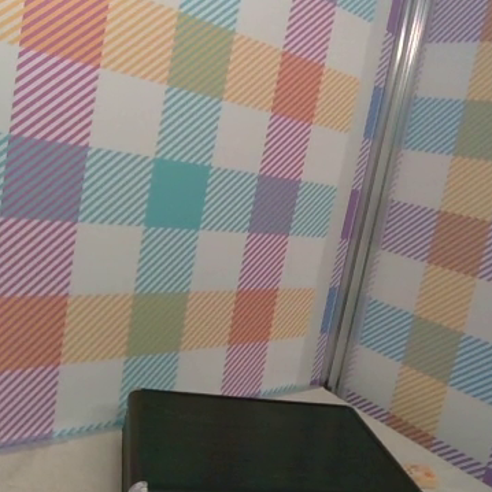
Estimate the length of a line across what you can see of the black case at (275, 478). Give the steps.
Physical size ≈ 29.8 cm
Edge pixels: (121, 468), (418, 489)
Size in pixels = sqrt((418 - 121)^2 + (489 - 468)^2) = 298 px
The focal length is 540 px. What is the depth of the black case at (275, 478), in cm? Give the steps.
Distance from the camera = focal length * physical size / size in pixels = 540 * 29.8 / 298 = 54.0 cm
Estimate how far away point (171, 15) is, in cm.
63.9
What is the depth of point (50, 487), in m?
0.54
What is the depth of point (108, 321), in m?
0.68
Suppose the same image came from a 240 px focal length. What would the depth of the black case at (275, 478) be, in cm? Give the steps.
Distance from the camera = focal length * physical size / size in pixels = 240 * 29.8 / 298 = 24.0 cm
